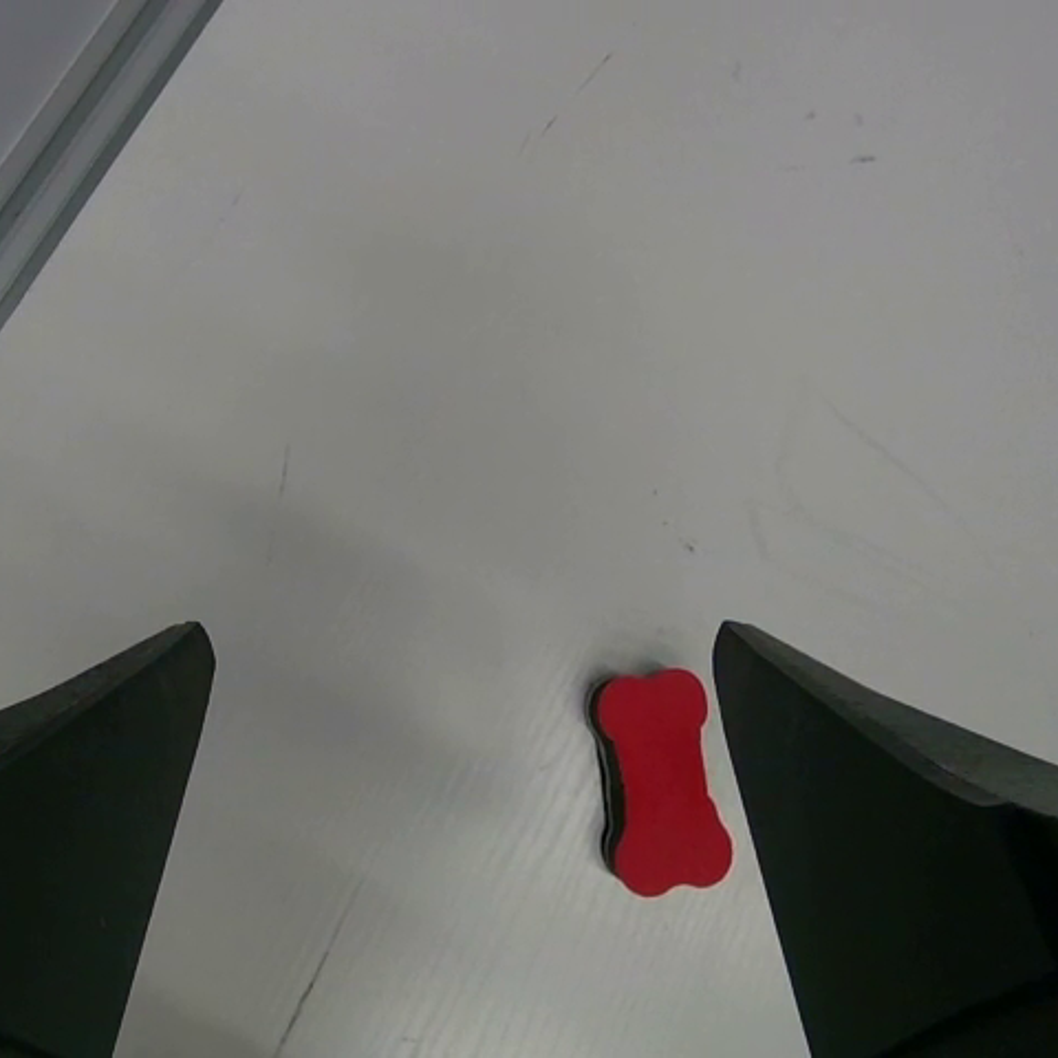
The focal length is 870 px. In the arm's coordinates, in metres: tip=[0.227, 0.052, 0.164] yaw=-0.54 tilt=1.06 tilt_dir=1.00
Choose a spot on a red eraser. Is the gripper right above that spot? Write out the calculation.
Red eraser: at (664, 838)
Where the gripper would land: (438, 669)
Gap right in the image ≈ 0.074 m
Gap up in the image ≈ -0.056 m
Image right, in the arm's axes = (cos(yaw), sin(yaw)) = (cos(-0.54), sin(-0.54)) = (0.858, -0.514)
Image up, in the arm's axes = (-sin(yaw), cos(yaw)) = (0.514, 0.858)
Move = gap right * image right + gap up * image up = 0.074 * (0.858, -0.514) + (-0.056) * (0.514, 0.858) = (0.035, -0.086) m
Goal = tip + move = (0.227, 0.052) + (0.035, -0.086) = (0.262, -0.034) m
Length of the move = sqrt(0.035^2 + (-0.086)^2) = 0.093 m
Lined up (within 0.02 m)? 0.093 >= 0.02, so no
